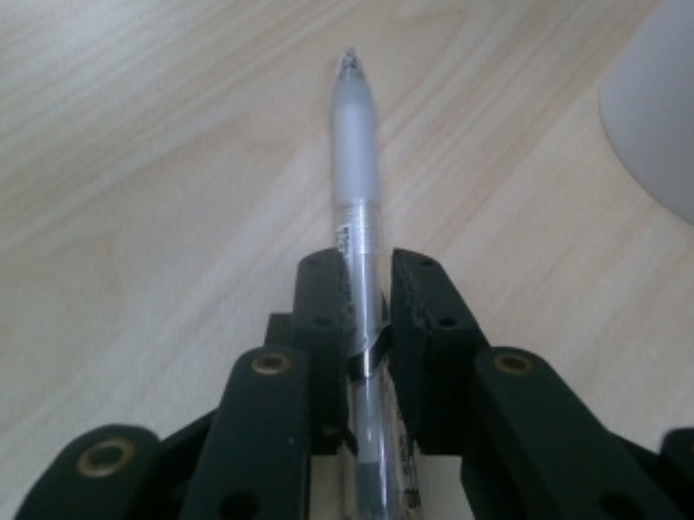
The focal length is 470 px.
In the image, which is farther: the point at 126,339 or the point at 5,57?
the point at 5,57

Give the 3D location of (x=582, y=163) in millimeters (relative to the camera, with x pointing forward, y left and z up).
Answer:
(146, -71, 29)

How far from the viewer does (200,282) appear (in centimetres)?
11.5

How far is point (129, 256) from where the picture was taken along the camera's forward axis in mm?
115

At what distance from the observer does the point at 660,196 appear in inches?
5.54

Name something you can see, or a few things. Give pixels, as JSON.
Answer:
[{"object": "clear pen", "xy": [356, 185]}]

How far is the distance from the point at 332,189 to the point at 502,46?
0.267ft

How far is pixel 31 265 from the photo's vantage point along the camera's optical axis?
4.37 inches

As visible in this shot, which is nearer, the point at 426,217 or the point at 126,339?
the point at 126,339

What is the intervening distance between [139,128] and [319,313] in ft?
0.285

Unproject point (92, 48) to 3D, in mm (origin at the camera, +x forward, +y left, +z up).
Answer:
(137, 77, 64)

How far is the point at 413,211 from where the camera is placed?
13.1 centimetres

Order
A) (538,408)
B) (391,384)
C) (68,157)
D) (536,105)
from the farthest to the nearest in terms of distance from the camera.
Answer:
(536,105) > (68,157) > (391,384) > (538,408)

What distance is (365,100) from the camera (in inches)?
5.41

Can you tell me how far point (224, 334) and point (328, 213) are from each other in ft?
0.138

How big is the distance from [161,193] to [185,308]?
0.033 metres

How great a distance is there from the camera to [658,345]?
0.414ft

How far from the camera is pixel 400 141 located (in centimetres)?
13.9
